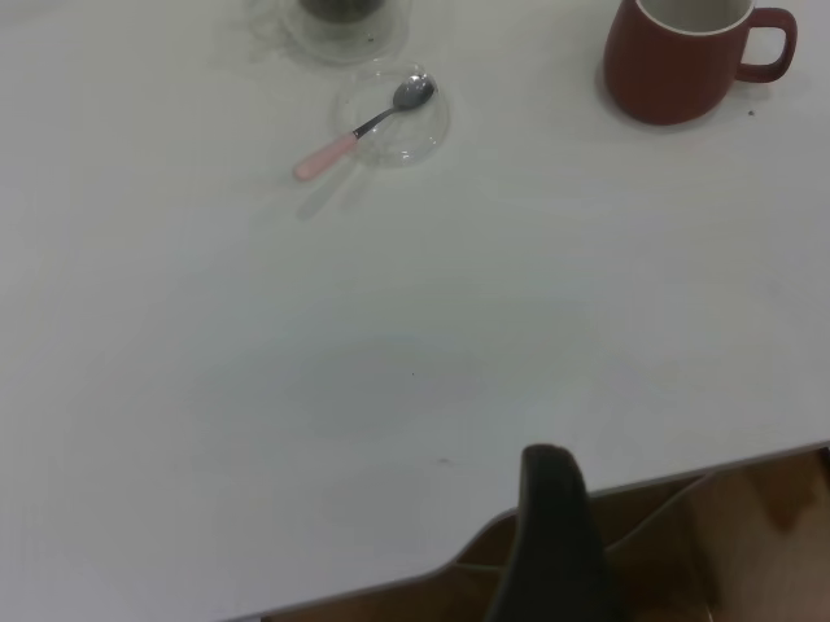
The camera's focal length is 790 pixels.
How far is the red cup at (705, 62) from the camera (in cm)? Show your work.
Actual span ≈ 13.0 cm
Edge pixels: (603, 62), (790, 62)
Span in pixels = 790 - 603 = 187 px
Depth = focal length * actual span / span in pixels = 790 * 13.0 / 187 = 54.9 cm
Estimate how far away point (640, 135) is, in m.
0.58
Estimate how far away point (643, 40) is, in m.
0.52
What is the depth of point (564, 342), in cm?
51.2
